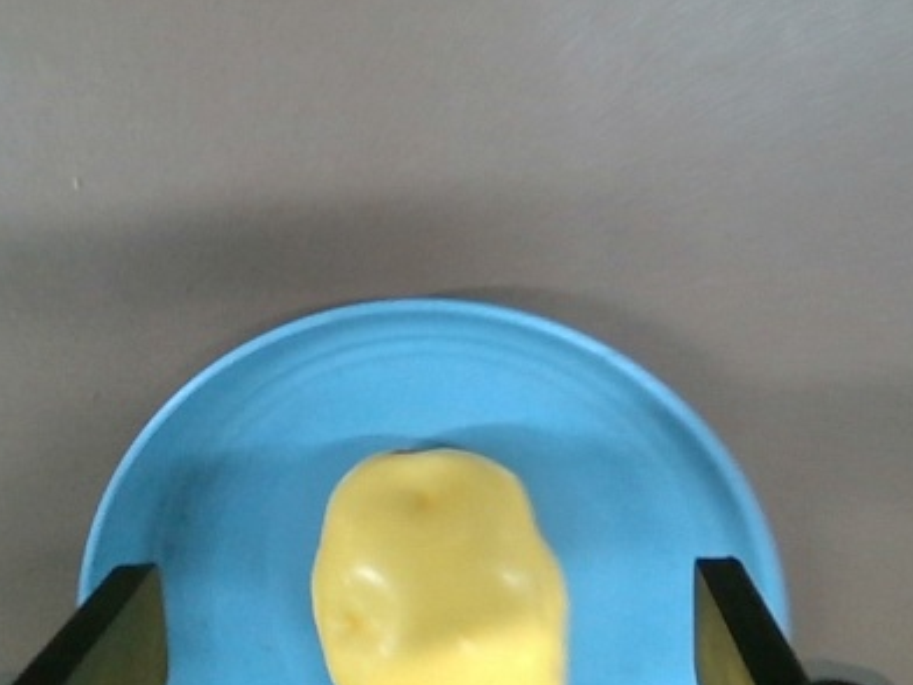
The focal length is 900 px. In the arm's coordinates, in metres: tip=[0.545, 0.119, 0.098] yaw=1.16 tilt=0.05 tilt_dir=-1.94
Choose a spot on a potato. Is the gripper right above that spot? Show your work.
Potato: pixel (441, 618)
Where the gripper would land: (465, 430)
Error right in the picture ≈ -0.003 m
Error up in the picture ≈ -0.035 m
Picture right, in the arm's axes = (cos(yaw), sin(yaw)) = (cos(1.16), sin(1.16)) = (0.399, 0.917)
Picture up, in the arm's axes = (-sin(yaw), cos(yaw)) = (-0.917, 0.399)
Move = error right * picture right + error up * picture up = -0.003 * (0.399, 0.917) + (-0.035) * (-0.917, 0.399) = (0.031, -0.017) m
New position = tip + move = (0.545, 0.119) + (0.031, -0.017) = (0.576, 0.102) m
Distance to move = sqrt(0.031^2 + (-0.017)^2) = 0.035 m
Lined up (within 0.02 m)? 0.035 >= 0.02, so no
